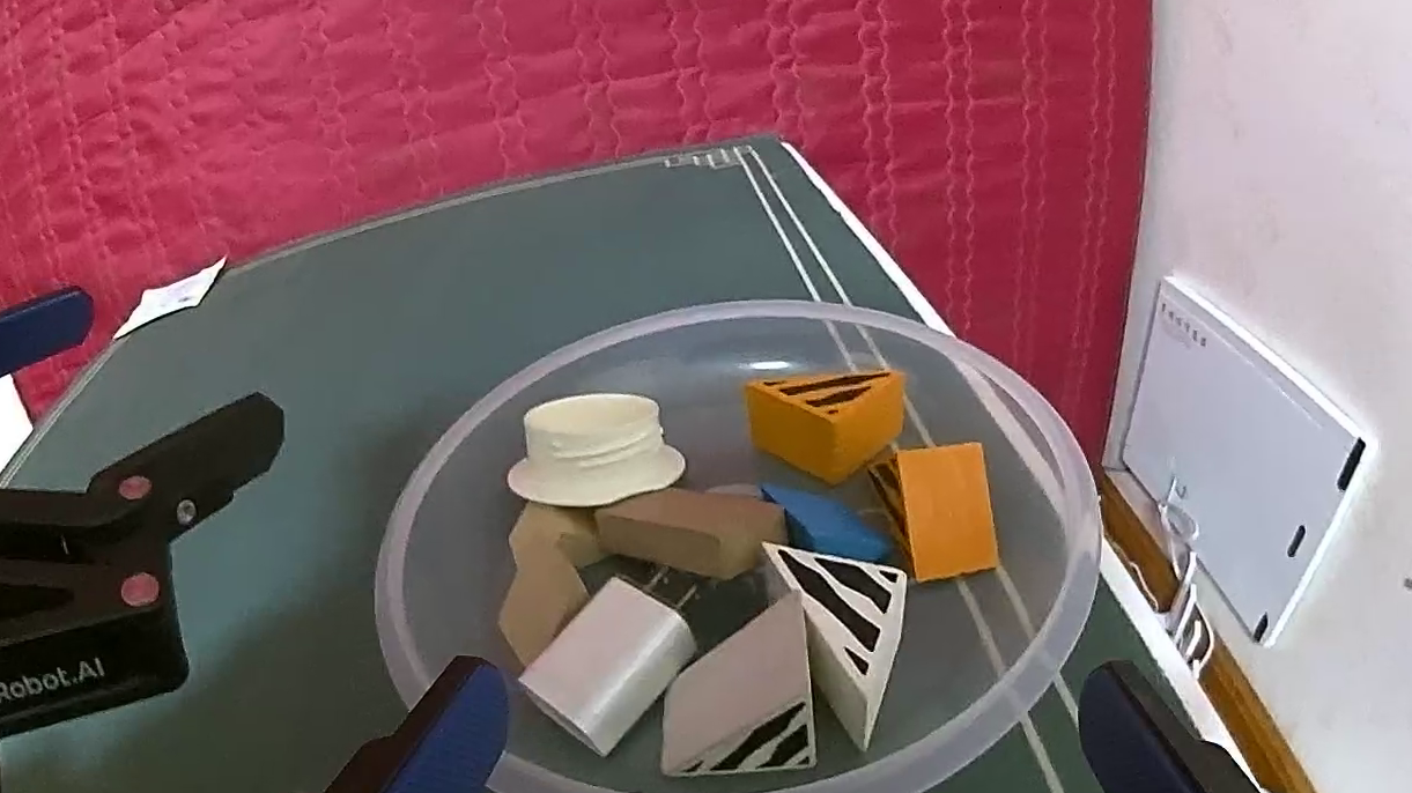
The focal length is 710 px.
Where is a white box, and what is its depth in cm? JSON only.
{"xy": [1240, 462], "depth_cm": 76.8}
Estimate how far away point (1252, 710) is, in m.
0.769
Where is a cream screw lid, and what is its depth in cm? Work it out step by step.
Pixel: (594, 447)
Endpoints: (525, 450), (677, 450)
Size in pixels = 677 - 525 = 152 px
Physical size: about 5.2 cm
Depth = focal length * physical size / size in pixels = 710 * 5.2 / 152 = 24.3 cm
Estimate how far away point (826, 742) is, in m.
0.177
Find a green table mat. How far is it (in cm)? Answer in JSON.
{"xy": [349, 324], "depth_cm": 42.6}
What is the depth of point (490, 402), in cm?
26.0
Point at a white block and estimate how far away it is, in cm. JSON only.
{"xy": [615, 659], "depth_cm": 18.0}
